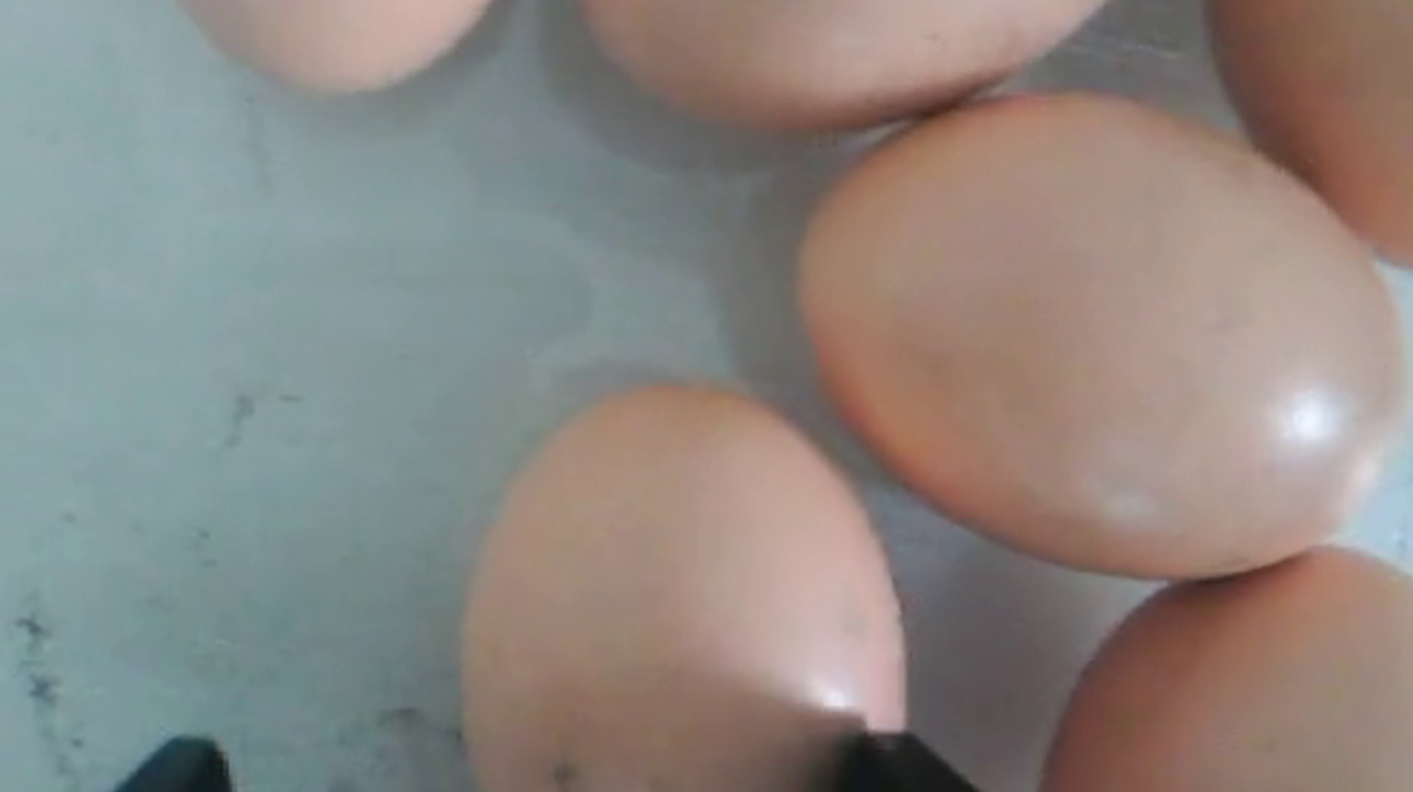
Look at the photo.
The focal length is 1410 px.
### Does the brown egg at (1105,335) come in wider than 8.8 centimeters?
A. No
B. Yes
A

### If the camera stays put, does the brown egg need to go right or left to end up horizontally centred?
A. right
B. left
B

